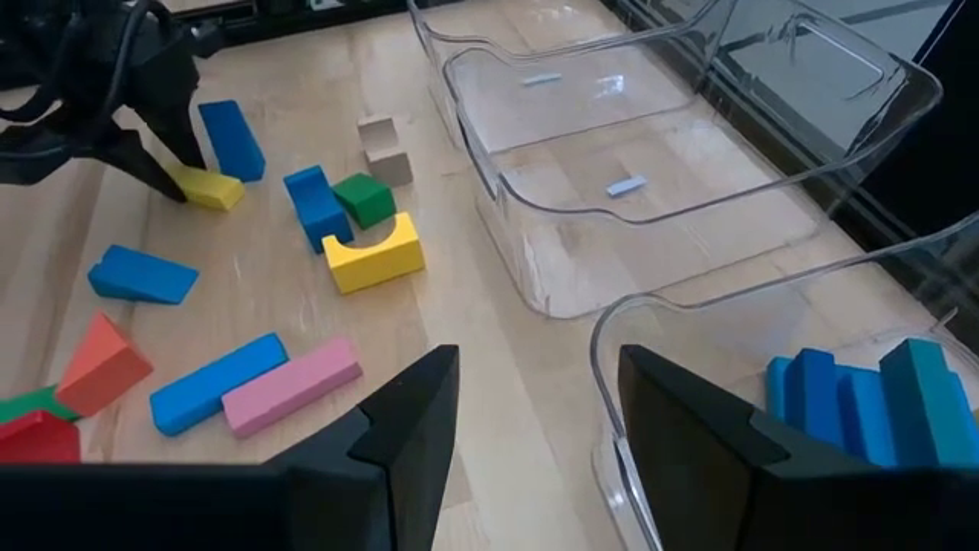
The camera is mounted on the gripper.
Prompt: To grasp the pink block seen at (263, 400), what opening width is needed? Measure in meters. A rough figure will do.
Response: 0.03 meters

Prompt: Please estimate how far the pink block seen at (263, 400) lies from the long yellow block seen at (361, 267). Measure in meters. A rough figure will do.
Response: 0.10 meters

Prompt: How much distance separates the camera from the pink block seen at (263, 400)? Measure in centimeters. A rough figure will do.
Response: 28 centimeters

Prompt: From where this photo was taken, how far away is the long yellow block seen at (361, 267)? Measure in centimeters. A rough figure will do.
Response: 32 centimeters

